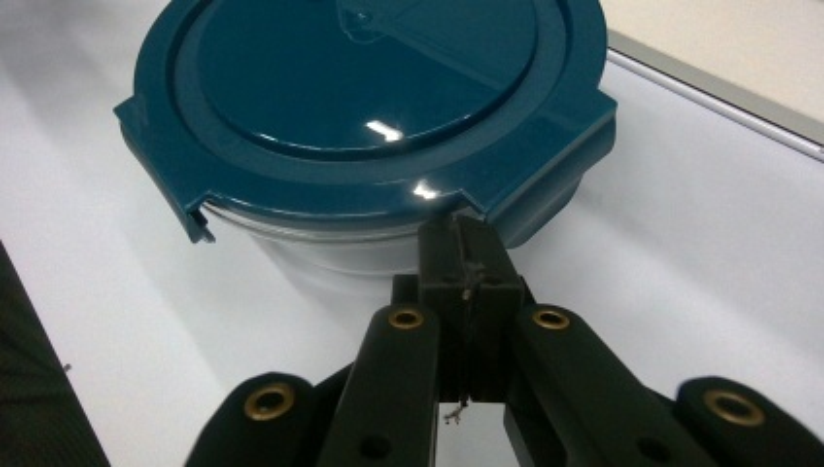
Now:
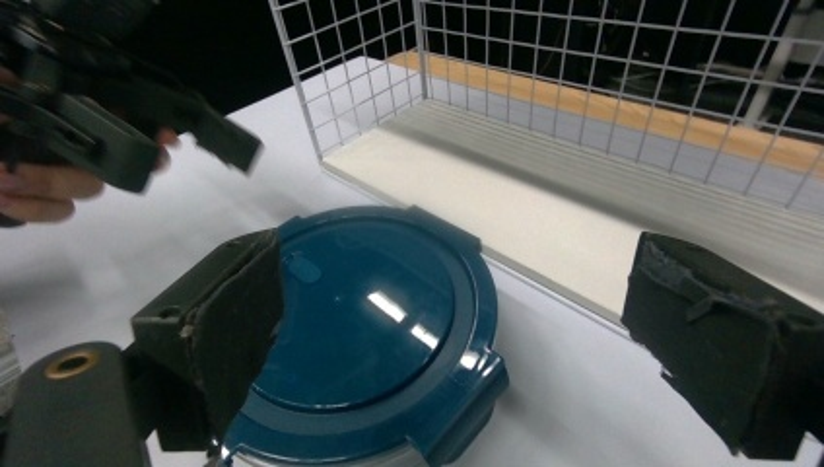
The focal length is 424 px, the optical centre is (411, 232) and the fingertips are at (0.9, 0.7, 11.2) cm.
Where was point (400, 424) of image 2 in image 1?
[456, 175]
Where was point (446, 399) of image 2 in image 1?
[525, 148]
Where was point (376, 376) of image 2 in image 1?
[419, 114]
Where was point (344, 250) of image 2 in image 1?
out of view
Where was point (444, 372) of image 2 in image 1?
[524, 113]
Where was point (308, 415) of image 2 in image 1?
[316, 161]
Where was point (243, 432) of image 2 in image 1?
[221, 180]
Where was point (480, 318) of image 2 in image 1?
[579, 51]
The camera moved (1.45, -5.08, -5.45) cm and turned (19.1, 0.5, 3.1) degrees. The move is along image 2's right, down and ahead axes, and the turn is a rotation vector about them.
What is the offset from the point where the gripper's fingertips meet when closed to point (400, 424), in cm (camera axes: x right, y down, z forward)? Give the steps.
Same point in image 1: (456, 175)
Lens distortion: small
With the camera's turn undone = (456, 175) rotated by (-19.1, -0.5, -3.1) degrees = (453, 315)
Disparity in y = 315 − 424 = -109 px
Pixels from centre = 315 − 232 = 83 px
Depth = (focal length × move down − pixels from centre × move ahead) / disparity = (424 × (-5.08) − 83 × (-5.45)) / (-109) = (-2153.92 − (-452.35)) / (-109) = -1701.57 / (-109) = 15.6 cm
Right of the camera = (x − centre x) × depth / focal length = (400 − 411) × 15.6 / 424 = -0.4 cm
Down from the camera = (y − centre y) × depth / focal length = (424 − 232) × 15.6 / 424 = 7.1 cm
Offset = (right, down, depth) − fingertips = (-0.4, 7.1, 15.6) − (0.9, 0.7, 11.2) = (-1.3, 6.4, 4.4) cm
Between the fingers? no
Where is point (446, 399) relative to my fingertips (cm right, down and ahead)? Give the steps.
Same point in image 1: (525, 148)
Lens distortion: small
With the camera's turn undone = (525, 148) rotated by (-19.1, -0.5, -3.1) degrees = (519, 285)
Disparity in y = 285 − 399 = -114 px
Pixels from centre = 285 − 232 = 53 px
Depth = (focal length × move down − pixels from centre × move ahead) / disparity = (424 × (-5.08) − 53 × (-5.45)) / (-114) = (-2153.92 − (-288.85)) / (-114) = -1865.07 / (-114) = 16.4 cm
Right of the camera = (x − centre x) × depth / focal length = (446 − 411) × 16.4 / 424 = 1.4 cm
Down from the camera = (y − centre y) × depth / focal length = (399 − 232) × 16.4 / 424 = 6.5 cm
Offset = (right, down, depth) − fingertips = (1.4, 6.5, 16.4) − (0.9, 0.7, 11.2) = (0.5, 5.8, 5.2) cm
Between the fingers? no
